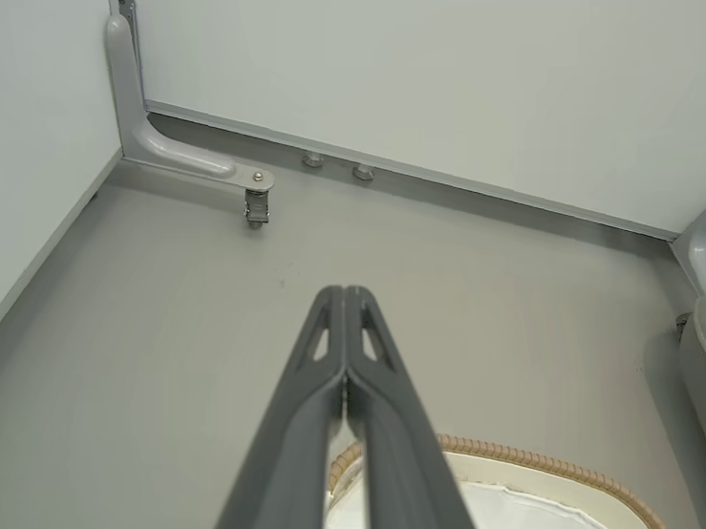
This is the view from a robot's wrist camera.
Locate any basket and estimate the distance from the camera (mm).
Answer:
[559, 466], 408 millimeters
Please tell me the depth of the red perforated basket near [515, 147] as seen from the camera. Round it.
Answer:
I don't see the red perforated basket anywhere in the frame.
